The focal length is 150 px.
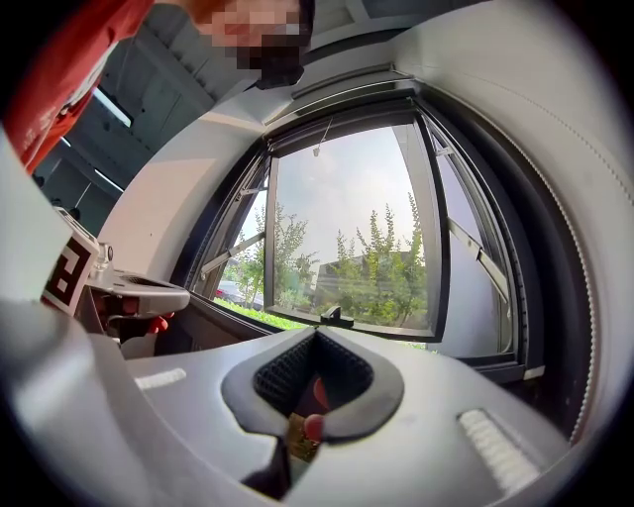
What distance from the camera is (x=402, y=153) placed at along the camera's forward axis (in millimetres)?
432

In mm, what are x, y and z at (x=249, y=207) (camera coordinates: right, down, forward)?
(-285, -199, 586)

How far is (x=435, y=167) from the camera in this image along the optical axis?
1.156 ft

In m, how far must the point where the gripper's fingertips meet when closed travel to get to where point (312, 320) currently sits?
0.471

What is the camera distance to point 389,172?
452 mm

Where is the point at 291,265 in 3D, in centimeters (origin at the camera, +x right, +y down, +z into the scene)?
(-10.5, 4.7, 61.9)

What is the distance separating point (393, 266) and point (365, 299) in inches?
5.72

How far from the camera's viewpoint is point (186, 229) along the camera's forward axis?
372 mm

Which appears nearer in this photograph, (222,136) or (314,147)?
(222,136)

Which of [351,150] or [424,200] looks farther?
[351,150]

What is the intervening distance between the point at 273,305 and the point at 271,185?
1.838 feet

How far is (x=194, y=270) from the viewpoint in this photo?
14.63 inches

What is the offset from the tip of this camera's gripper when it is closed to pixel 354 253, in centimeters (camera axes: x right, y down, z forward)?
(13.4, -5.5, 39.7)

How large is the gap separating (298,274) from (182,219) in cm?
45.2

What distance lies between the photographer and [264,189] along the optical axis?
63.5 cm

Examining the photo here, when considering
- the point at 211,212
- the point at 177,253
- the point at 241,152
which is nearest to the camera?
the point at 177,253

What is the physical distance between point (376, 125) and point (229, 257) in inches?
29.78

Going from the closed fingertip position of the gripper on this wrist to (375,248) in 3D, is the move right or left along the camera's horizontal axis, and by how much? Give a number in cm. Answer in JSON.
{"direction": "right", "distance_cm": 19.9}

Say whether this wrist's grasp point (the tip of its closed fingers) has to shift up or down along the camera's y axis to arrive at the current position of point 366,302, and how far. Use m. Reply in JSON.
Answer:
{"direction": "down", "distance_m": 0.110}

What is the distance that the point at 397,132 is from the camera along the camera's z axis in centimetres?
43.3

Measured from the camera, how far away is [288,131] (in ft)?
1.853

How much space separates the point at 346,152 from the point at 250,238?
1.702 feet

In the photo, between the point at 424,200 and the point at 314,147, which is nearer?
the point at 424,200

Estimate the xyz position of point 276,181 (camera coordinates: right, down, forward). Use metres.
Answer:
(-0.191, -0.349, 0.665)

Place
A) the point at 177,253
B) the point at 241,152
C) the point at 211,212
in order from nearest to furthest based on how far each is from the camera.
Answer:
1. the point at 177,253
2. the point at 211,212
3. the point at 241,152

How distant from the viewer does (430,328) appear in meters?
0.377

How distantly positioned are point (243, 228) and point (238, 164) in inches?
10.38
